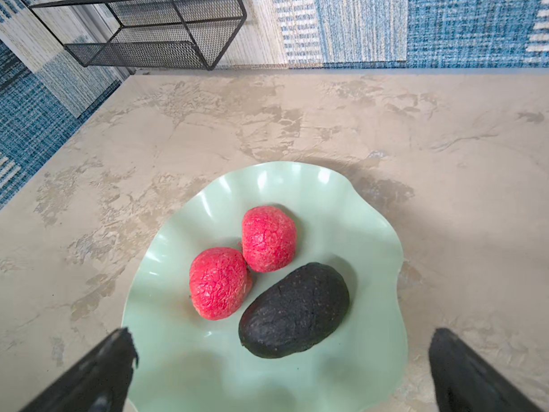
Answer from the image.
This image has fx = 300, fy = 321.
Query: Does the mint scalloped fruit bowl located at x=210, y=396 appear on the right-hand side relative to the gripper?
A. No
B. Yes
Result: A
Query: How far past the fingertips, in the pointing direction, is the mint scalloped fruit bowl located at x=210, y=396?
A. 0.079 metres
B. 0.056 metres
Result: A
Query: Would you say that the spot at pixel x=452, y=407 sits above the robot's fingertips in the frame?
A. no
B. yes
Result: A
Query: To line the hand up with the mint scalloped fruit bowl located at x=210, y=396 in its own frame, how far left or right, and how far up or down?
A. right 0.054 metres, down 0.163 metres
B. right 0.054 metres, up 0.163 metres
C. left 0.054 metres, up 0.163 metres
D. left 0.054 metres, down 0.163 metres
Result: D
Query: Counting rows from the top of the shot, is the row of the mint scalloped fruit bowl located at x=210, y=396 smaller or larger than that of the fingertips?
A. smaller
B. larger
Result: B
